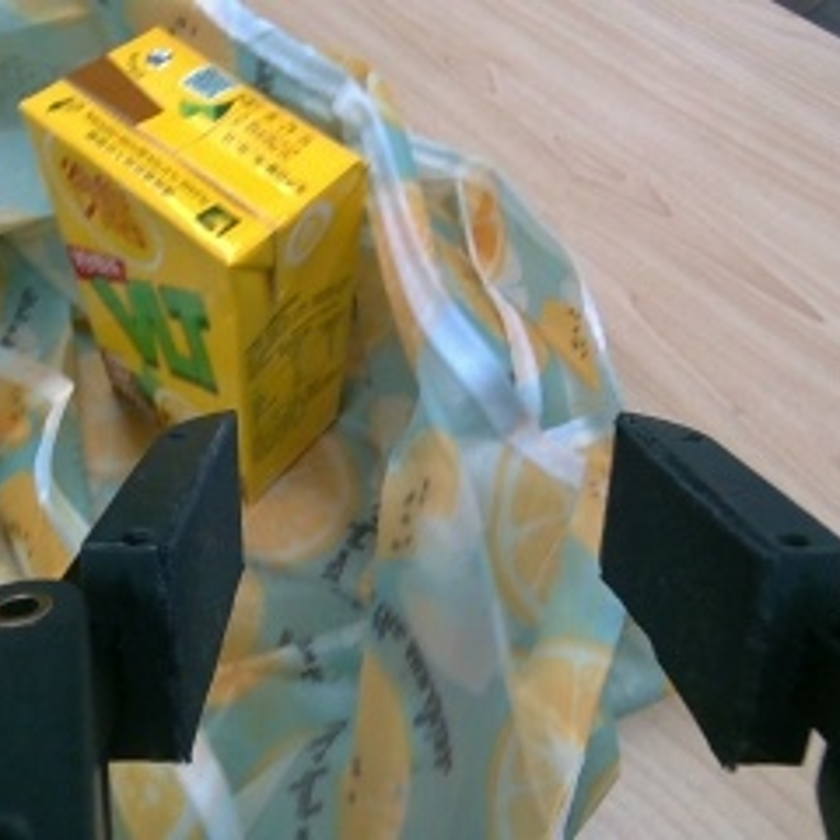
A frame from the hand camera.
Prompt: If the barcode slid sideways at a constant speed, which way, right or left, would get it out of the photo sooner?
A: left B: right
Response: A

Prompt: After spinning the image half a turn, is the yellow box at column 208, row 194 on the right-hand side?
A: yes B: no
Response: A

